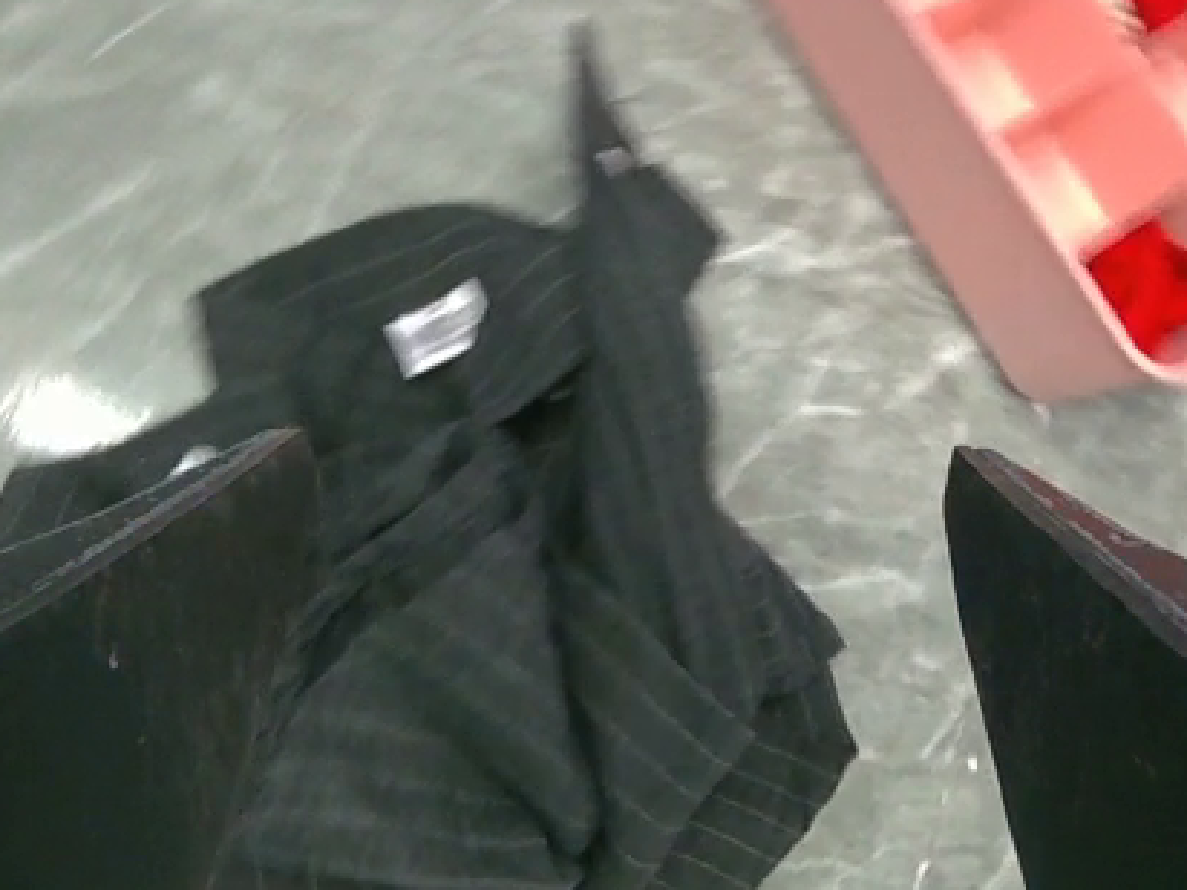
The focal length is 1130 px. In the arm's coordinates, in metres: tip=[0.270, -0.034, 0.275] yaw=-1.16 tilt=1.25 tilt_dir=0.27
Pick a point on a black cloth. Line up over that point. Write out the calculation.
Black cloth: pixel (557, 741)
Where the gripper would land: (421, 584)
Error right in the picture ~ 0.042 m
Error up in the picture ~ -0.037 m
Picture right, in the arm's axes = (cos(yaw), sin(yaw)) = (cos(-1.16), sin(-1.16)) = (0.399, -0.917)
Picture up, in the arm's axes = (-sin(yaw), cos(yaw)) = (0.917, 0.399)
Move = error right * picture right + error up * picture up = 0.042 * (0.399, -0.917) + (-0.037) * (0.917, 0.399) = (-0.017, -0.053) m
Goal = tip + move = (0.270, -0.034) + (-0.017, -0.053) = (0.253, -0.087) m
Length of the move = sqrt((-0.017)**2 + (-0.053)**2) = 0.056 m
Lined up already (within 0.02 m)? 0.056 >= 0.02, so no
